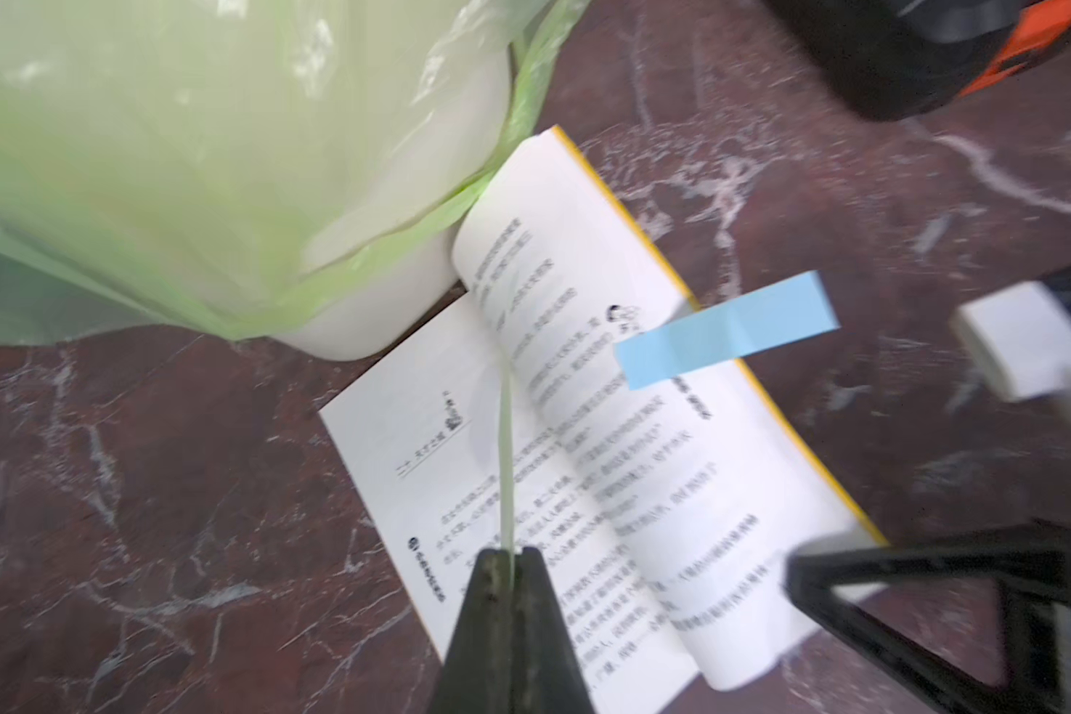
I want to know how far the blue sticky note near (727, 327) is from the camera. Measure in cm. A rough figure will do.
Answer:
18 centimetres
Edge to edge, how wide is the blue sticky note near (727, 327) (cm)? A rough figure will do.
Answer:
2 centimetres
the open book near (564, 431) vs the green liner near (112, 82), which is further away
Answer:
the open book
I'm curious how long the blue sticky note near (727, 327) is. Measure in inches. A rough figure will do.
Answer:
3 inches
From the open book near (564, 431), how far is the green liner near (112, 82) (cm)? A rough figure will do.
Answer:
19 centimetres
